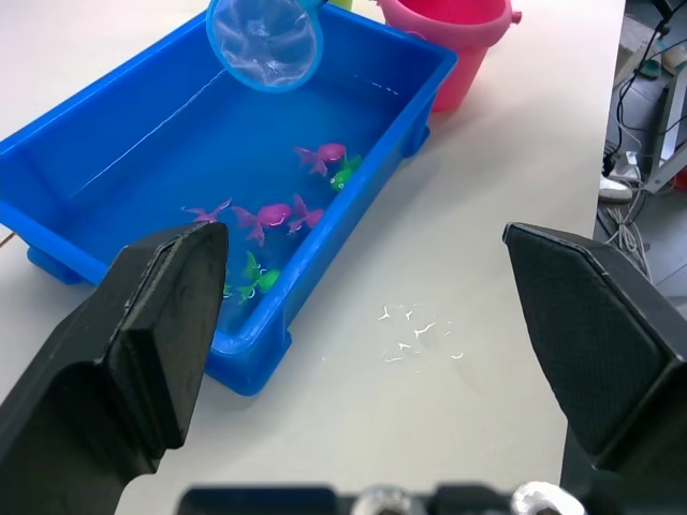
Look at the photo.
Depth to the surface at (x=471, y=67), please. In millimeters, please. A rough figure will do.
384 mm.

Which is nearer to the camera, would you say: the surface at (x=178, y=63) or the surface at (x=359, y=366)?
The surface at (x=359, y=366).

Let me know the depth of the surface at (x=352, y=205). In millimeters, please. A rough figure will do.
264 mm.

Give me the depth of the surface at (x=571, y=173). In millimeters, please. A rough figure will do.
404 mm.

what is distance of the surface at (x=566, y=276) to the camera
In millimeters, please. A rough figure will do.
75 mm.

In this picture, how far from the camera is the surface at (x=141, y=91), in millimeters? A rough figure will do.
296 mm.

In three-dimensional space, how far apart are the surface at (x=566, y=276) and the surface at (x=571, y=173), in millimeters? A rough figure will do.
382 mm.

